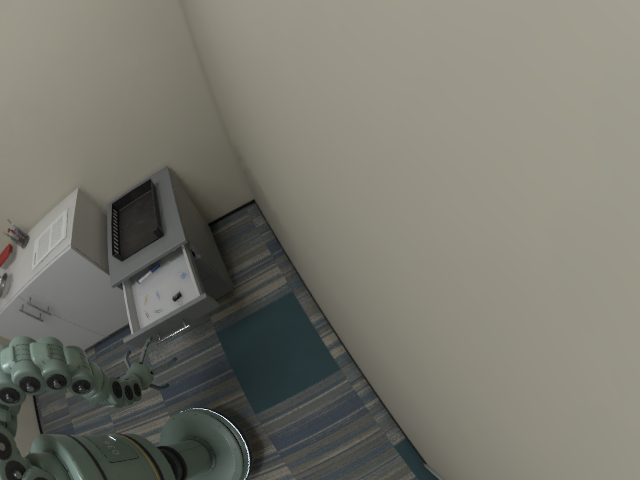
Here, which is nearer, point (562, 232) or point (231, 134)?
point (562, 232)

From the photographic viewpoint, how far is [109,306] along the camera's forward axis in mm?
1119

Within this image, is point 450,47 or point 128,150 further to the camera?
point 128,150

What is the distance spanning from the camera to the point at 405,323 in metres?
0.34

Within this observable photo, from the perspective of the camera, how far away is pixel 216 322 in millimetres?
1390

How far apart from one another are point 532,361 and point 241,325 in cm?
142.5

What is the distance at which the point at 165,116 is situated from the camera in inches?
40.36

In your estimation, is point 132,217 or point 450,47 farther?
point 132,217

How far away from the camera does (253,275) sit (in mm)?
1527

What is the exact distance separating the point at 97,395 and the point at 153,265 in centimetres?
76.8

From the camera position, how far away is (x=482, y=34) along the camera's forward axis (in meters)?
0.07

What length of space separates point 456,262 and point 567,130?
0.421ft

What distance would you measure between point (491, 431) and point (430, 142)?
1.112ft

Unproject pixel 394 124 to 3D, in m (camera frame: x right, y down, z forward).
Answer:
(0.051, -0.079, 0.166)

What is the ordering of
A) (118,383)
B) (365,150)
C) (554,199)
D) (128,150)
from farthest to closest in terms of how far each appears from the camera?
1. (128,150)
2. (118,383)
3. (365,150)
4. (554,199)

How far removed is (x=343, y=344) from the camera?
1262mm

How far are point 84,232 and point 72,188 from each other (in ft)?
0.95

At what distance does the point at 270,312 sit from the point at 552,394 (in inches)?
54.73

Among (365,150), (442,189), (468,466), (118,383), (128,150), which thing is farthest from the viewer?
(128,150)

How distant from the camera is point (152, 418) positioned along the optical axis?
3.569 feet

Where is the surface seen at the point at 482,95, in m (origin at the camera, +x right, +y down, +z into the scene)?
(0.075, -0.067, 0.094)

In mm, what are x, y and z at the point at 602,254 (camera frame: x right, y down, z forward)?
(121, 6, 68)

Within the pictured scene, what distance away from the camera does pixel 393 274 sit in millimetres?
298
